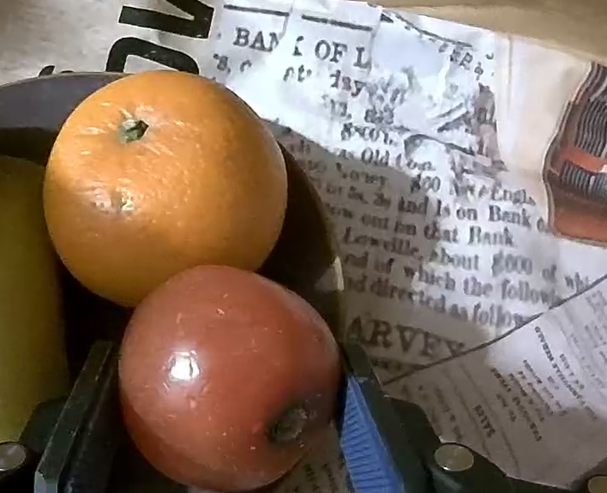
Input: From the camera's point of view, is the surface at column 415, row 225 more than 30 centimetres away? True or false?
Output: false
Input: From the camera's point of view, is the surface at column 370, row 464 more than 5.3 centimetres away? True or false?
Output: true
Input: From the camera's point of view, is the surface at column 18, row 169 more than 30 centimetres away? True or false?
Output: false
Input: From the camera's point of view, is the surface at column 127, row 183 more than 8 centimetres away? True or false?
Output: true
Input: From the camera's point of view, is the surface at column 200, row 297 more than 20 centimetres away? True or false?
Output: false
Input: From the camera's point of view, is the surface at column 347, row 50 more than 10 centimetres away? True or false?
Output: true
